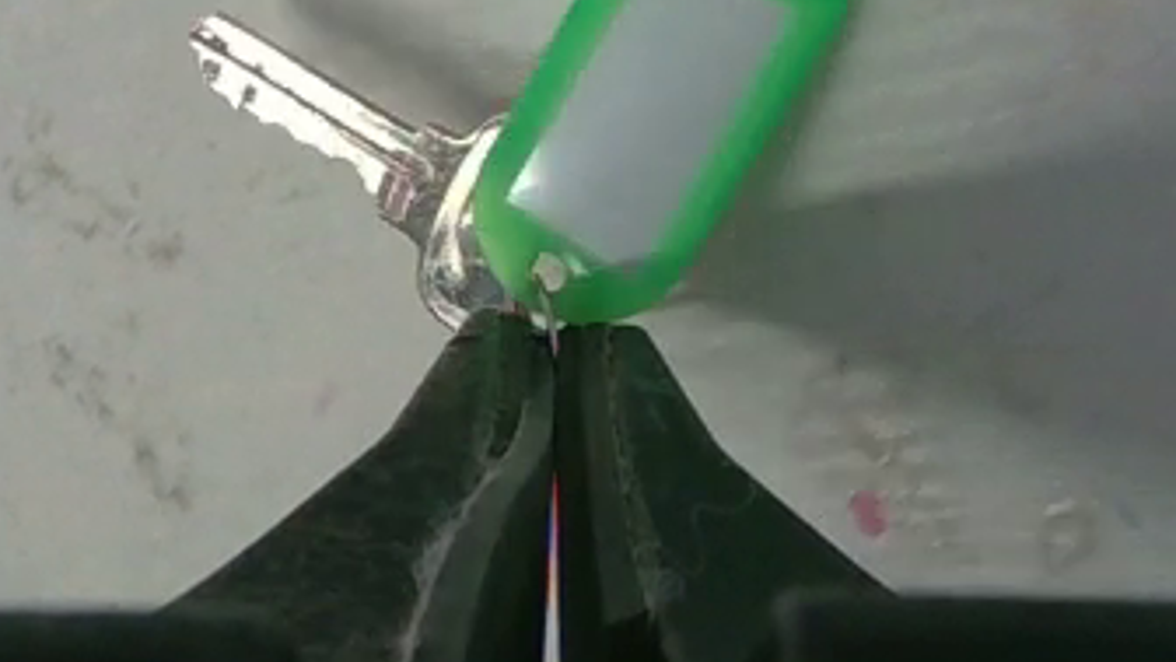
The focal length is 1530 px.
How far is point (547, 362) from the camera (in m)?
0.125
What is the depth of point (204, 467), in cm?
20.5
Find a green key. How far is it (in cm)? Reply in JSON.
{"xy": [701, 22], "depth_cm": 14.2}
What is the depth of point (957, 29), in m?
0.139
